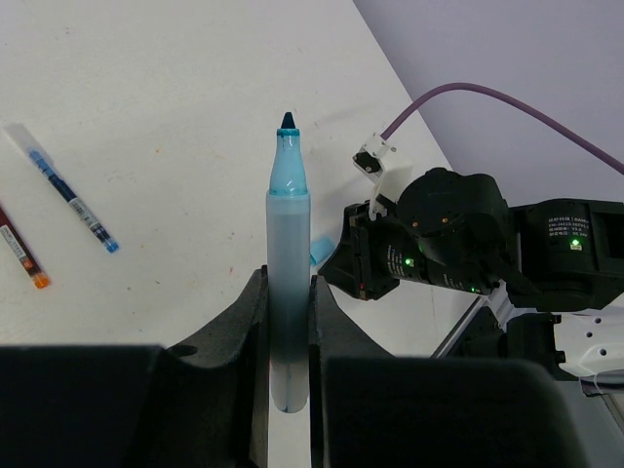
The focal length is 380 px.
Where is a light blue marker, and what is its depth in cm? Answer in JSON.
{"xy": [287, 195], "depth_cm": 11.6}
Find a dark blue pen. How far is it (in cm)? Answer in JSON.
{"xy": [20, 136], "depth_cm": 34.1}
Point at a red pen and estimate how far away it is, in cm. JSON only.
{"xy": [31, 267], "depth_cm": 31.1}
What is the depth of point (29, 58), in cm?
36.5
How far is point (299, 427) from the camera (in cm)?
40.3
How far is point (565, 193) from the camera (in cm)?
65.3
